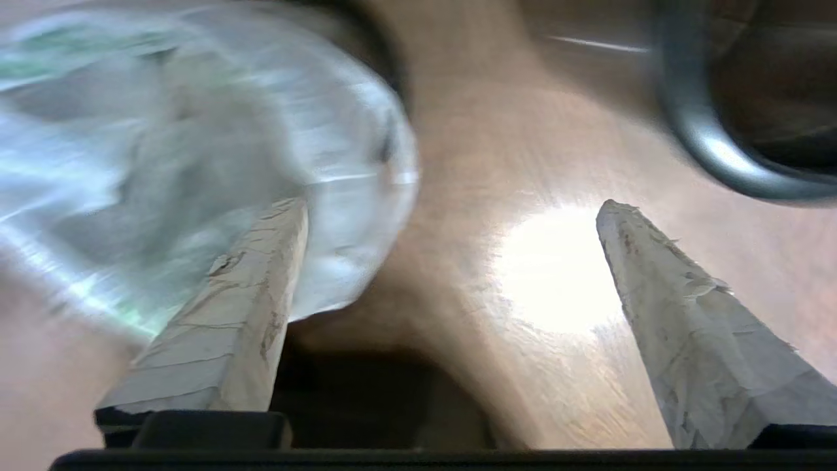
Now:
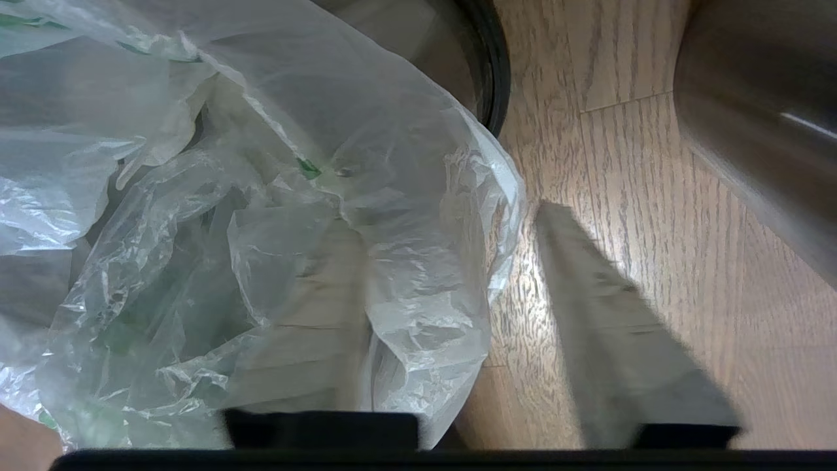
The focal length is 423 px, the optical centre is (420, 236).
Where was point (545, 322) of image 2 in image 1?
[492, 254]
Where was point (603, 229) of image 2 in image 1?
[507, 160]
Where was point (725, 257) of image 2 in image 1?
[605, 155]
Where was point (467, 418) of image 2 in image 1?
[460, 367]
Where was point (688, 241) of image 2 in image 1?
[573, 150]
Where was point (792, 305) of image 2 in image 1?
[669, 179]
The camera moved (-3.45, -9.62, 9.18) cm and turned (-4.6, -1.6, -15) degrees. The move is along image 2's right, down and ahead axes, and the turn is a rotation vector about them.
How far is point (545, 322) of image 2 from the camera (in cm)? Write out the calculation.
Match in image 1: (492, 254)
Lens distortion: small
Corrected for the turn = (492, 254) rotated by (4.6, 1.6, 15) degrees = (501, 240)
Disparity in y = 240 - 322 = -82 px
Pixels from centre = 240 - 236 = 4 px
Depth = (focal length · move down - pixels from centre · move ahead) / disparity = (423 · (-9.62) - 4 · 9.18) / (-82) = (-4069.26 - 36.72) / (-82) = -4105.98 / (-82) = 50.1 cm
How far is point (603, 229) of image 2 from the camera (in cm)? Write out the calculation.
Match in image 1: (507, 160)
Lens distortion: small
Corrected for the turn = (507, 160) rotated by (4.6, 1.6, 15) degrees = (542, 152)
Disparity in y = 152 - 229 = -77 px
Pixels from centre = 152 - 236 = -84 px
Depth = (focal length · move down - pixels from centre · move ahead) / disparity = (423 · (-9.62) - (-84) · 9.18) / (-77) = (-4069.26 - (-771.12)) / (-77) = -3298.14 / (-77) = 42.8 cm
